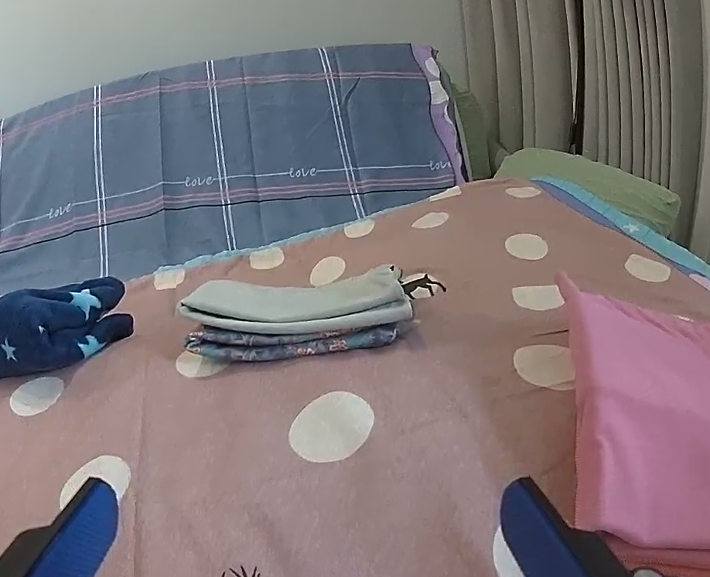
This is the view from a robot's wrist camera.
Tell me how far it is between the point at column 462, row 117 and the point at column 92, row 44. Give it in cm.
107.4
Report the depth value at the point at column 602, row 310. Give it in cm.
35.8
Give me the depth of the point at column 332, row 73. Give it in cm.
119.2
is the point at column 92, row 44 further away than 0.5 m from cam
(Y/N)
Y
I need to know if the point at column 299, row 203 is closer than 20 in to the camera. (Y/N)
N
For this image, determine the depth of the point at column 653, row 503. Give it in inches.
8.6
